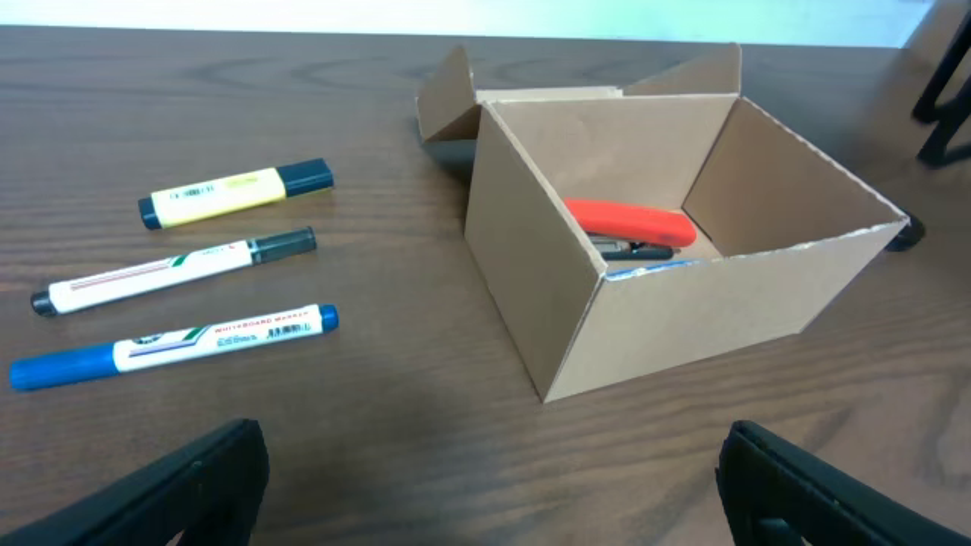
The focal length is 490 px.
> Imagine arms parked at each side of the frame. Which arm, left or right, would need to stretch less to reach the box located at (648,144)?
right
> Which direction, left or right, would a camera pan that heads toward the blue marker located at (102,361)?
left
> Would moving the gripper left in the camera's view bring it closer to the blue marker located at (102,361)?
yes
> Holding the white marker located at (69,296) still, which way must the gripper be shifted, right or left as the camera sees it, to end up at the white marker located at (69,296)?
left
